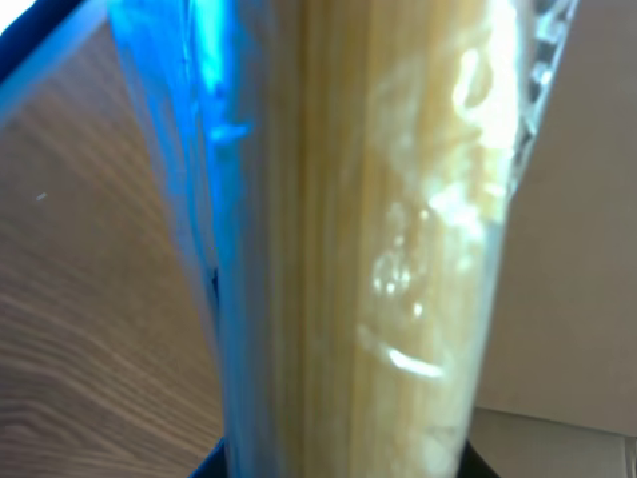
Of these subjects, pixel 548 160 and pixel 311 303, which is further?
pixel 548 160

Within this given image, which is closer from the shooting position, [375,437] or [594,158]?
[375,437]

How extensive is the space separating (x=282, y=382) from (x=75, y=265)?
16.5 cm

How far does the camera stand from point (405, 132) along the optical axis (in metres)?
0.056

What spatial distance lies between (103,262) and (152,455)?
119 mm

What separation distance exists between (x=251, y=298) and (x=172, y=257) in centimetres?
20.2

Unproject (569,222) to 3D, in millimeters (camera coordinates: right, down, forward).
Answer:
(159, -11, 264)

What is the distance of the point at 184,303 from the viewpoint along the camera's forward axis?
265 millimetres

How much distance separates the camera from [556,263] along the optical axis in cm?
30.6

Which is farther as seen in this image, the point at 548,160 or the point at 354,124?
the point at 548,160

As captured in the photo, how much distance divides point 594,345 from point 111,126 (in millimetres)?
436

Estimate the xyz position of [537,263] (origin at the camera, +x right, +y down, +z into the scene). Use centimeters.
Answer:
(16.3, 1.8, 31.1)

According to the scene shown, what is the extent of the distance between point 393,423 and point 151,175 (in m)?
0.206

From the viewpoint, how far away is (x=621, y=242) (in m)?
0.267

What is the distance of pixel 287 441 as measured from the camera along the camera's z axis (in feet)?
0.202

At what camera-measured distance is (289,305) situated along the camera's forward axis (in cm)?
6.1

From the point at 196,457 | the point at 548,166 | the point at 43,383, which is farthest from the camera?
the point at 196,457

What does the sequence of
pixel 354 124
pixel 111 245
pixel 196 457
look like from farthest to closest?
pixel 196 457
pixel 111 245
pixel 354 124

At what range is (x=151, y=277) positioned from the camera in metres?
0.237

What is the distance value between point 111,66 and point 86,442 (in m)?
0.173

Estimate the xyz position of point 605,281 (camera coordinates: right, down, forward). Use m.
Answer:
(0.213, 0.031, 0.307)

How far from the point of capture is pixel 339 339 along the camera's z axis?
0.198ft

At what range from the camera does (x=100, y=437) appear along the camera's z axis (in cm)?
21.3
